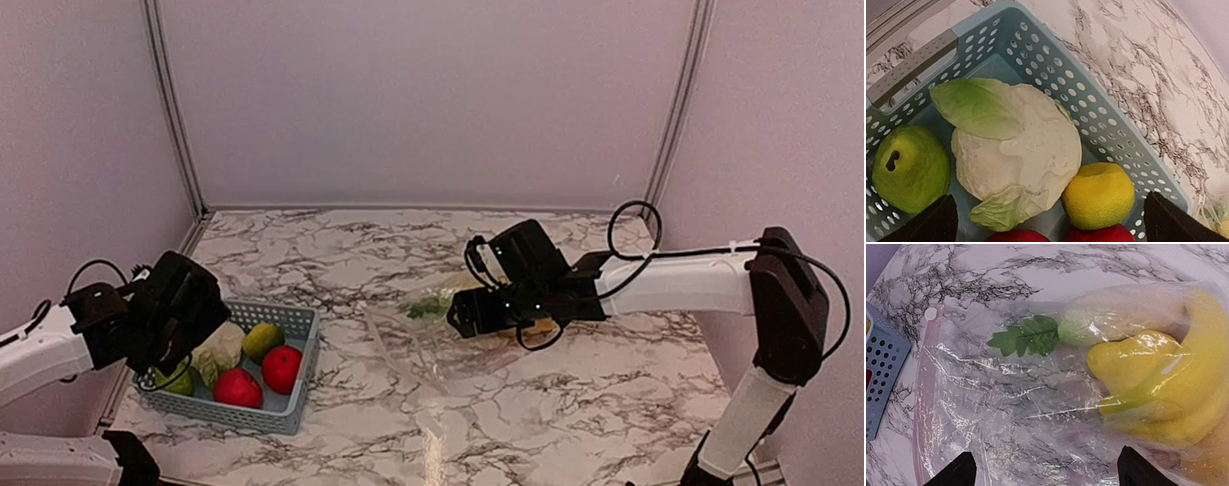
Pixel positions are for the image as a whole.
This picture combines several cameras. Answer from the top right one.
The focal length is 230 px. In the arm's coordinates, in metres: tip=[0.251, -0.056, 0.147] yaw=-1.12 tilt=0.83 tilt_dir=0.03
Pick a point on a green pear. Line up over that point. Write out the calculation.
Green pear: at (910, 169)
Where the gripper would land: (1014, 194)
Error right in the image ≈ -0.075 m
Error up in the image ≈ 0.013 m
Image right, in the arm's axes = (cos(yaw), sin(yaw)) = (cos(-1.12), sin(-1.12)) = (0.436, -0.900)
Image up, in the arm's axes = (-sin(yaw), cos(yaw)) = (0.900, 0.436)
Move = error right · image right + error up · image up = -0.075 · (0.436, -0.900) + 0.013 · (0.900, 0.436) = (-0.021, 0.073) m
New position = tip + move = (0.251, -0.056) + (-0.021, 0.073) = (0.230, 0.017) m
Distance to move = √((-0.021)² + 0.073²) = 0.076 m
Lined up already (within 0.02 m)? 0.076 ≥ 0.02, so no
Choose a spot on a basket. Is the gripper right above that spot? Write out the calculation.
Basket: at (1030, 39)
Where the gripper would land: (1014, 194)
Error right in the image ≈ 0.016 m
Error up in the image ≈ 0.131 m
Image right, in the arm's axes = (cos(yaw), sin(yaw)) = (cos(-1.12), sin(-1.12)) = (0.436, -0.900)
Image up, in the arm's axes = (-sin(yaw), cos(yaw)) = (0.900, 0.436)
Move = error right · image right + error up · image up = 0.016 · (0.436, -0.900) + 0.131 · (0.900, 0.436) = (0.125, 0.043) m
New position = tip + move = (0.251, -0.056) + (0.125, 0.043) = (0.376, -0.013) m
Distance to move = √(0.125² + 0.043²) = 0.132 m
Lined up (within 0.02 m)? 0.132 ≥ 0.02, so no
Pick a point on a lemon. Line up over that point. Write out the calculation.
Lemon: at (1099, 195)
Where the gripper would land: (1014, 194)
Error right in the image ≈ 0.077 m
Error up in the image ≈ -0.007 m
Image right, in the arm's axes = (cos(yaw), sin(yaw)) = (cos(-1.12), sin(-1.12)) = (0.436, -0.900)
Image up, in the arm's axes = (-sin(yaw), cos(yaw)) = (0.900, 0.436)
Move = error right · image right + error up · image up = 0.077 · (0.436, -0.900) + (-0.007) · (0.900, 0.436) = (0.027, -0.072) m
New position = tip + move = (0.251, -0.056) + (0.027, -0.072) = (0.278, -0.128) m
Distance to move = √(0.027² + (-0.072)²) = 0.077 m
Lined up already (within 0.02 m)? 0.077 ≥ 0.02, so no
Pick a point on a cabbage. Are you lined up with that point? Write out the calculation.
Cabbage: at (1020, 151)
Where the gripper would land: (1014, 194)
Error right in the image ≈ 0.004 m
Error up in the image ≈ 0.031 m
Image right, in the arm's axes = (cos(yaw), sin(yaw)) = (cos(-1.12), sin(-1.12)) = (0.436, -0.900)
Image up, in the arm's axes = (-sin(yaw), cos(yaw)) = (0.900, 0.436)
Move = error right · image right + error up · image up = 0.004 · (0.436, -0.900) + 0.031 · (0.900, 0.436) = (0.030, 0.010) m
New position = tip + move = (0.251, -0.056) + (0.030, 0.010) = (0.281, -0.046) m
Distance to move = √(0.030² + 0.010²) = 0.032 m
Lined up (within 0.02 m)? 0.032 ≥ 0.02, so no
